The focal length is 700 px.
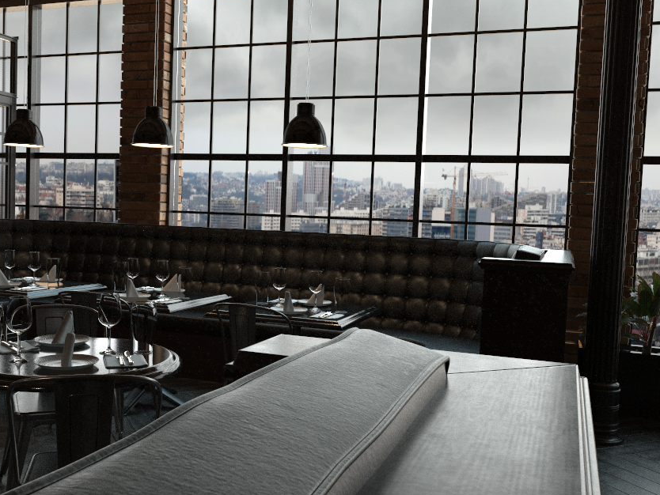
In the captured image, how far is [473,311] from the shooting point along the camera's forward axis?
5.12 m

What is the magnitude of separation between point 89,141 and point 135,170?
0.79 m

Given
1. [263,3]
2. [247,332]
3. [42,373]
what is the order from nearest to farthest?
[42,373]
[247,332]
[263,3]

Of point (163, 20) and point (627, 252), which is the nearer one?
point (627, 252)

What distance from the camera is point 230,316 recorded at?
3836mm

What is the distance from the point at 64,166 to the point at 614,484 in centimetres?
593

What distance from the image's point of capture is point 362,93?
6230mm

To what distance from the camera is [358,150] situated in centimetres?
626

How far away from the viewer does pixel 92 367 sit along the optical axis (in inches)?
101

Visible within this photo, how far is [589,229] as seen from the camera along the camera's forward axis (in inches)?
216

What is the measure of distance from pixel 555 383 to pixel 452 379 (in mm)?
128

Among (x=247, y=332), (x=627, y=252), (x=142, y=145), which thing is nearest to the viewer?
(x=247, y=332)

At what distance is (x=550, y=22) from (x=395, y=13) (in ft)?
4.22

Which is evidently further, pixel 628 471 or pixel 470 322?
pixel 470 322

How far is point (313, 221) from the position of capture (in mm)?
6412

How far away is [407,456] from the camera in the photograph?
58 centimetres

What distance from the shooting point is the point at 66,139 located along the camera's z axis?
725cm

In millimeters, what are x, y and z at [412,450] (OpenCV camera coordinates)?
(70, 172, 597)

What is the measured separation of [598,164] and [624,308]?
1.21 meters

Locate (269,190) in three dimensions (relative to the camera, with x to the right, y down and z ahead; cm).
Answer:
(-57, -53, 654)

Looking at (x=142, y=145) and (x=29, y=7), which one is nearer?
(x=142, y=145)

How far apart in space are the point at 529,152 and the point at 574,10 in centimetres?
115

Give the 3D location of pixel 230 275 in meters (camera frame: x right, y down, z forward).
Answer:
(-0.85, 0.24, 5.99)
